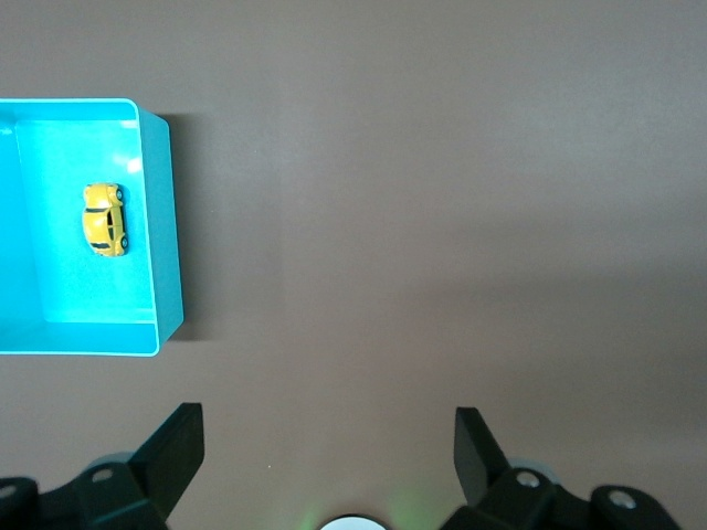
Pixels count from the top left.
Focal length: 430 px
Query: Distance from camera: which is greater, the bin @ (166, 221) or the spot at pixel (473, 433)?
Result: the bin @ (166, 221)
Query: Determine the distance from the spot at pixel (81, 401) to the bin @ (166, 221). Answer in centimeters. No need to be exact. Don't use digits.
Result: thirty-five centimetres
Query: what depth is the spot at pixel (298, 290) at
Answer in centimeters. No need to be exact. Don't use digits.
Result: sixty-four centimetres
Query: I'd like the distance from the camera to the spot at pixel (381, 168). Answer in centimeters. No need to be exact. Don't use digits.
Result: sixty centimetres
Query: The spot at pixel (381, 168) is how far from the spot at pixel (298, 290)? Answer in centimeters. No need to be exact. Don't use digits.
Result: twenty-two centimetres
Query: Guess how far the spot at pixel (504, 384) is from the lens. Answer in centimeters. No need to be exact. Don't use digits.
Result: sixty-six centimetres
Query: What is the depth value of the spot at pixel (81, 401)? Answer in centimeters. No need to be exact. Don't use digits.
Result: sixty-eight centimetres
